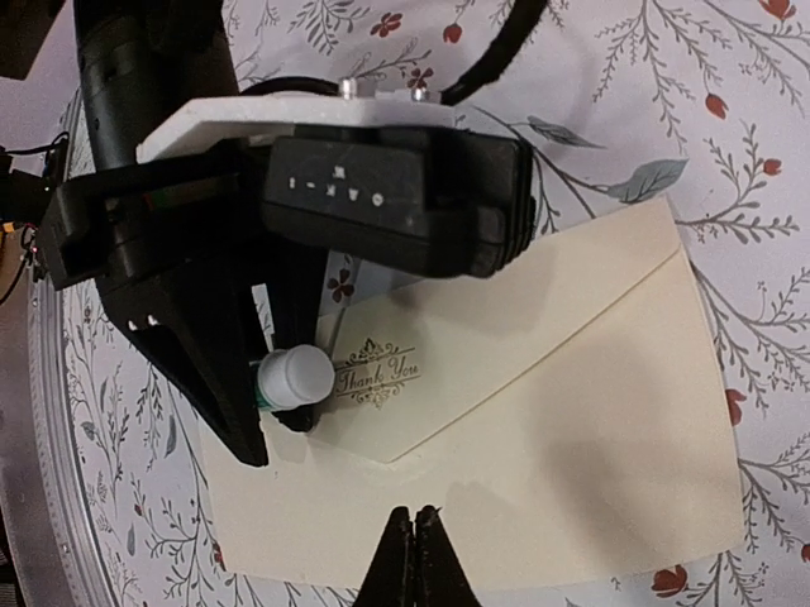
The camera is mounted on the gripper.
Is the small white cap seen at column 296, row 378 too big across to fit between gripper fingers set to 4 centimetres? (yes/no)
no

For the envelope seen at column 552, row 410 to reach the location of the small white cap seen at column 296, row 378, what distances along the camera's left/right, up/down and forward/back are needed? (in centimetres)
left by 7.6 centimetres / up by 1.1 centimetres / back by 0.3 centimetres

